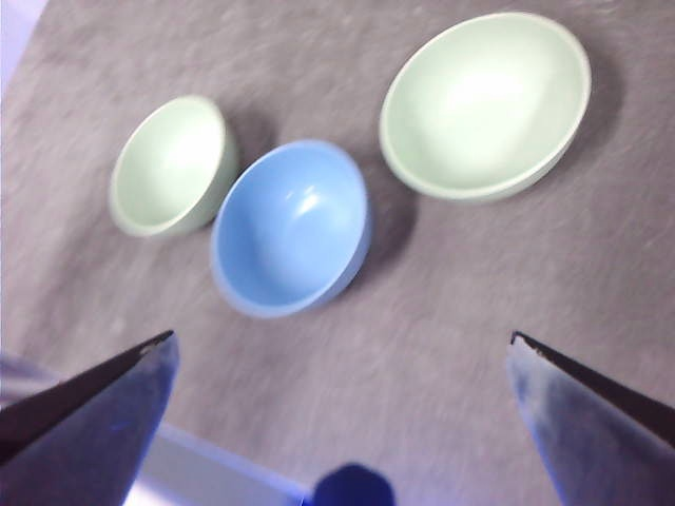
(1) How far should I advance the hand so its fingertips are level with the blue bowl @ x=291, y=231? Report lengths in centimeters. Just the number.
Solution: 28.5
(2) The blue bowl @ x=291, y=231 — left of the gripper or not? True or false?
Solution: true
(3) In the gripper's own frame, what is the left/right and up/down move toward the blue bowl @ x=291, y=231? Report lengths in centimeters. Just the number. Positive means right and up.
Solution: (-4.7, -6.4)
